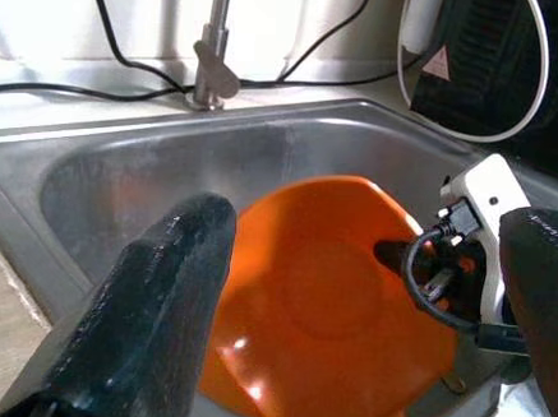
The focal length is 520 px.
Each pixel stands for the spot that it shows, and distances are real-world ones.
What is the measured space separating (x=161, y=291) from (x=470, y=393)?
265 millimetres

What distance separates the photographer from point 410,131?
2.223 feet

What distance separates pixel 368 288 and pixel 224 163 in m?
0.246

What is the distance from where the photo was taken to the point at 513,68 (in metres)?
0.608

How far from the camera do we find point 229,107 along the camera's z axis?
60.2cm

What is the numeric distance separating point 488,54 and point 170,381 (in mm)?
664

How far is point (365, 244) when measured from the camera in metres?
0.398

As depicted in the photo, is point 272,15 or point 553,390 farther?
point 272,15

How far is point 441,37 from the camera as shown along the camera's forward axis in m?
0.673

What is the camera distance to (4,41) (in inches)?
18.68

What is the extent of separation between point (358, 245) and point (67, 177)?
0.790ft

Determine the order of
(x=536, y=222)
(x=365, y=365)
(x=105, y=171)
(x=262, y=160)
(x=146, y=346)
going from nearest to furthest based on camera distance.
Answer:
(x=146, y=346)
(x=536, y=222)
(x=365, y=365)
(x=105, y=171)
(x=262, y=160)

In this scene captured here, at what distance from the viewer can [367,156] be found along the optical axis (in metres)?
0.679

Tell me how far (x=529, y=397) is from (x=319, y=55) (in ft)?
1.934

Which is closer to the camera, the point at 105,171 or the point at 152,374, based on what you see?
the point at 152,374

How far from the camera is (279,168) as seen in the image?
0.639m

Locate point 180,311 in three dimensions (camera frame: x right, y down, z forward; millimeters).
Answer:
(-13, 14, 72)

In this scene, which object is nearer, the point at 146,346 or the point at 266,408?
the point at 146,346

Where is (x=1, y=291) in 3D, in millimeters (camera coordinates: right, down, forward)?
(-145, 43, 284)

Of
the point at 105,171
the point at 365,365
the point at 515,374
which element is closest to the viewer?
the point at 515,374

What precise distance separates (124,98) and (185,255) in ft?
1.657

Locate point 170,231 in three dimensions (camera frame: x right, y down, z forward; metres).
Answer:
(-0.017, 0.004, 0.082)

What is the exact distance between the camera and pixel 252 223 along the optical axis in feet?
1.331
